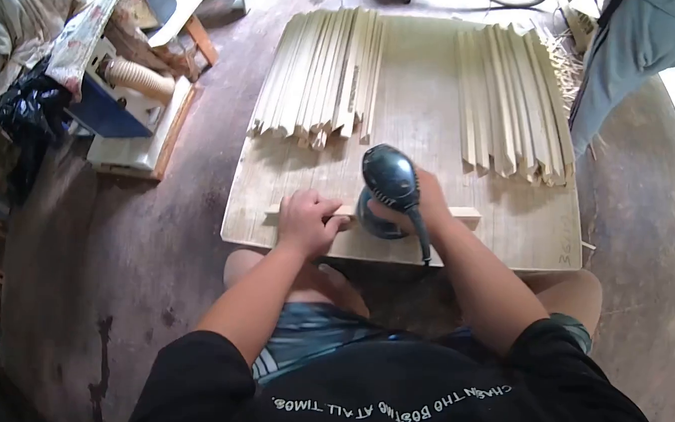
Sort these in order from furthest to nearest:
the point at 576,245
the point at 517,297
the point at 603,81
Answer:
the point at 603,81 > the point at 576,245 > the point at 517,297

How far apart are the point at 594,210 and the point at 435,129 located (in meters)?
0.97

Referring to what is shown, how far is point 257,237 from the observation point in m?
0.60

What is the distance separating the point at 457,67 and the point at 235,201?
594mm

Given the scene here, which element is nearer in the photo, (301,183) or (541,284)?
(541,284)

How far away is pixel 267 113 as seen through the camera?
2.072 ft

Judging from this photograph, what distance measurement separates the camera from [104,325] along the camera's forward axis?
1.21 metres

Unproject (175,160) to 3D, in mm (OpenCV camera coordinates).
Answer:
(-827, -244, 1404)

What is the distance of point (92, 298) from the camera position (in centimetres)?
129.6

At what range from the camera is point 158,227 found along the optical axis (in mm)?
1281

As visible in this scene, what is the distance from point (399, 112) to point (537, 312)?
478 millimetres

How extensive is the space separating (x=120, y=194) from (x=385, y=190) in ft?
5.22

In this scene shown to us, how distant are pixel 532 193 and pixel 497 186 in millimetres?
80

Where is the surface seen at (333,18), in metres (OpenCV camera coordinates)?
(-0.014, -0.494, 0.685)

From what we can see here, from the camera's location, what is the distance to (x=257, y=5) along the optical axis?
1654 millimetres

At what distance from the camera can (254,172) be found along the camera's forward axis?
0.65 m

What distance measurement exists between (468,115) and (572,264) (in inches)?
14.92

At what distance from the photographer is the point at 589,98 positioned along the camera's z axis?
68.3cm

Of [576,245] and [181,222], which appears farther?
[181,222]

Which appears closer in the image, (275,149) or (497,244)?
(497,244)

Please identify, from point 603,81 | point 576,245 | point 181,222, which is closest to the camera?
point 576,245

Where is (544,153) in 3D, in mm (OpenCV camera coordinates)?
(390, -103, 481)

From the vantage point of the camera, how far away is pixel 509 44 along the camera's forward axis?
56.5cm
